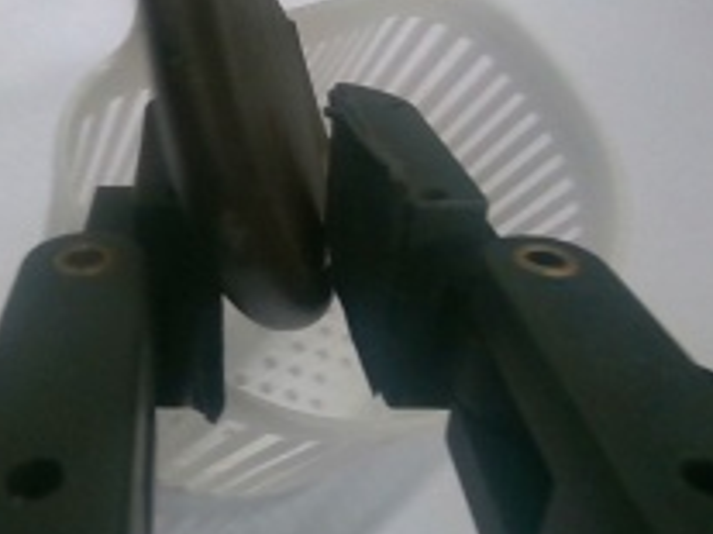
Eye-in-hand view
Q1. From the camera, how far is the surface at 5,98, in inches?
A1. 9.0 in

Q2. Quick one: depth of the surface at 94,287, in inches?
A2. 2.9 in

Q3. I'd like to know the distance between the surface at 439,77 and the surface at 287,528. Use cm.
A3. 13.4 cm

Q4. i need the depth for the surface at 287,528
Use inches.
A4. 8.3 in

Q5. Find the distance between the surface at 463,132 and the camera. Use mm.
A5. 224 mm

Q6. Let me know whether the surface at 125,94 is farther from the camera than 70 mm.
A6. Yep

